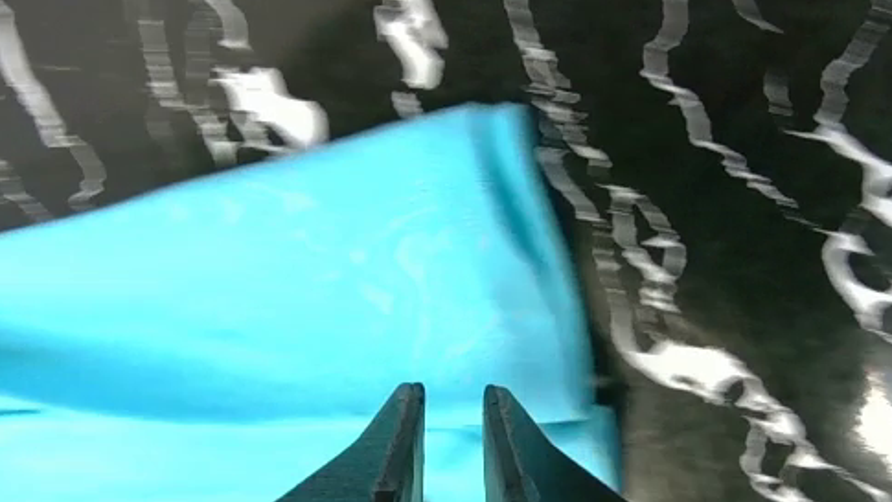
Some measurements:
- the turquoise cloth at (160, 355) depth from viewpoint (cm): 26.4
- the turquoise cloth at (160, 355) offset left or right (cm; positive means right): -10.8
